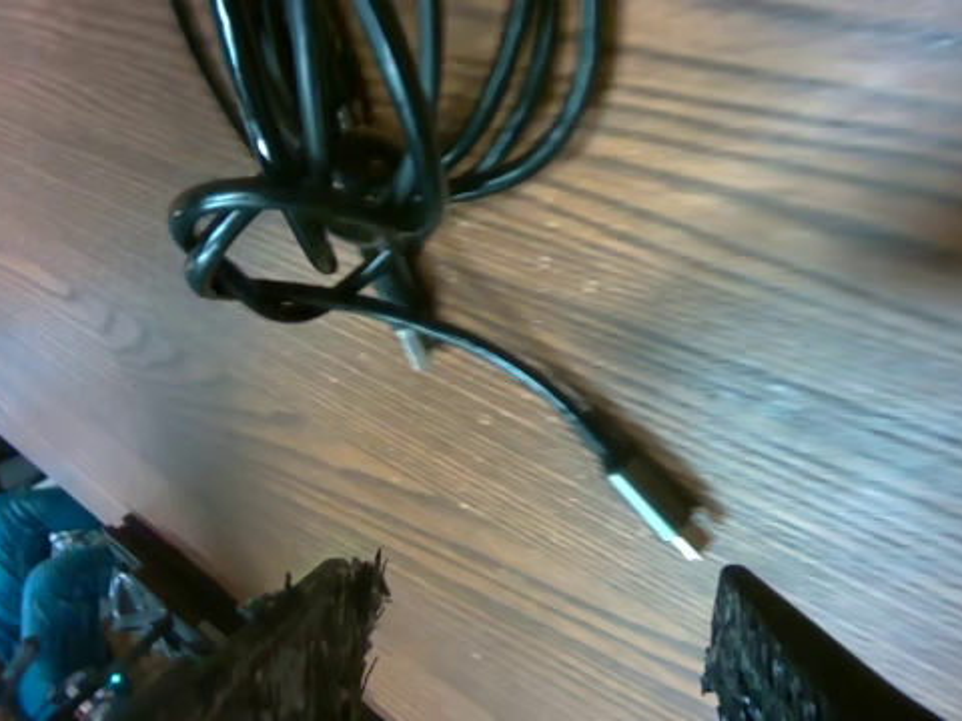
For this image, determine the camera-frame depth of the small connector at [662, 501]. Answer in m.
0.160m.

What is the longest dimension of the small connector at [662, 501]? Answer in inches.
1.0in.

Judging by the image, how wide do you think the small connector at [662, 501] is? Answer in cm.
1.2cm.

